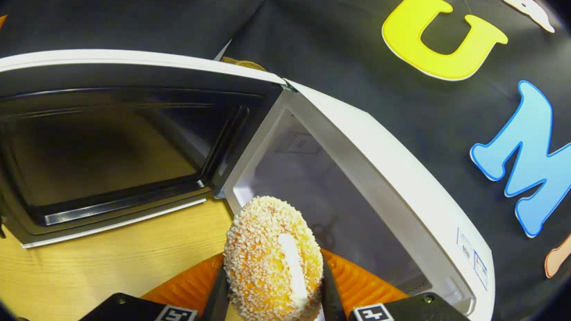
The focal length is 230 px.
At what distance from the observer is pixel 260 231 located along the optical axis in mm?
111

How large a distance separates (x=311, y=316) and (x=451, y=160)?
1.737 feet

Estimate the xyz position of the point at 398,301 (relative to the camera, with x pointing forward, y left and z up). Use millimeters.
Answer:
(65, -47, -65)

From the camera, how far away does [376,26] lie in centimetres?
52.0

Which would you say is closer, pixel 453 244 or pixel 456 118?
pixel 453 244

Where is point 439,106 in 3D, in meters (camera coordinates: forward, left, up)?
(0.450, -0.392, 0.154)

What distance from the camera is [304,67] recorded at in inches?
26.68

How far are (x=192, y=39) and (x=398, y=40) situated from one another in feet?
2.66

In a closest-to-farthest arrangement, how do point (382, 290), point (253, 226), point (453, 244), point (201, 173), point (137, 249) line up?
point (382, 290)
point (253, 226)
point (453, 244)
point (137, 249)
point (201, 173)

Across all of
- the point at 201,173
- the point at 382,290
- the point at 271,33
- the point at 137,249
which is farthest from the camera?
the point at 271,33

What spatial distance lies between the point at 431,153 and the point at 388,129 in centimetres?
13.8

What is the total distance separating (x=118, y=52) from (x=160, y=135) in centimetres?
10.5

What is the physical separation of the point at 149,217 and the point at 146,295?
0.718ft

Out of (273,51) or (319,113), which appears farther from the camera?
(273,51)

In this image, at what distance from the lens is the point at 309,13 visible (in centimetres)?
61.2

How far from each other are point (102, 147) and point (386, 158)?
0.959 feet

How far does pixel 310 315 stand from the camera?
0.299 ft

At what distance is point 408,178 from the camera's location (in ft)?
0.72

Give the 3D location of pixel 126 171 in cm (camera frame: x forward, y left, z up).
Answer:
(19.3, 17.0, -1.3)

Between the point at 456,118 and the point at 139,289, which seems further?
the point at 456,118

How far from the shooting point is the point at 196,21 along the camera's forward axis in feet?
2.42

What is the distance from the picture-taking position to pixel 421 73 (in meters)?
0.47

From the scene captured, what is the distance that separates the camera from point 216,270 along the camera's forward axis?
0.353 feet
